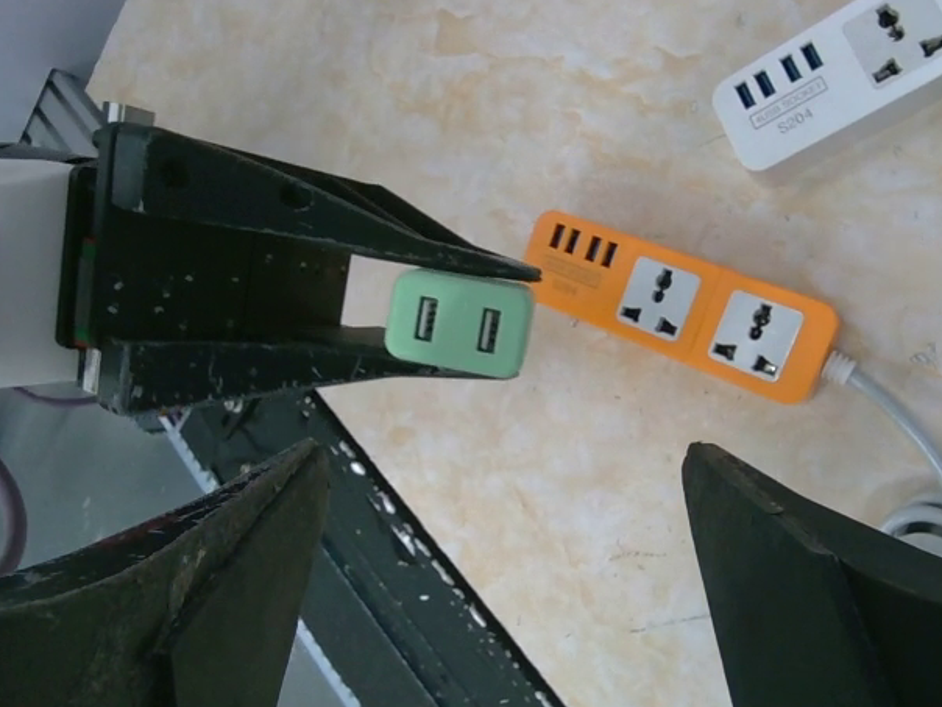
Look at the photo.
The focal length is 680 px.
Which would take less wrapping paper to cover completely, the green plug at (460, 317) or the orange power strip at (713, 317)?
the green plug

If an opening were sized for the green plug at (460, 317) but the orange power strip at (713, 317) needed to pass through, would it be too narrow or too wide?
too narrow

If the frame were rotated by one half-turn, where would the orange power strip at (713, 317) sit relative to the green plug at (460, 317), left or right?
left

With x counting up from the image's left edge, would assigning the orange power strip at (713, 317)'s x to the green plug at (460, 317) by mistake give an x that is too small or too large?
too large

